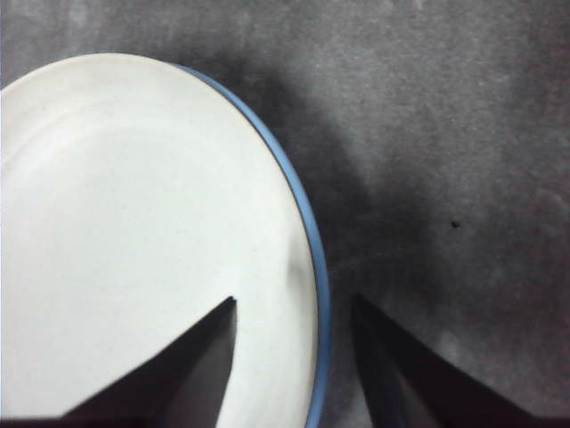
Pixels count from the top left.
Which horizontal direction does the blue plate located at (314,249) take toward the white plate located at (134,204) in this image, right or left? -> left
If the robot picked up the blue plate located at (314,249) and carried it to the white plate located at (134,204), would that object end up farther from the camera or closer to it than where it started? -> farther
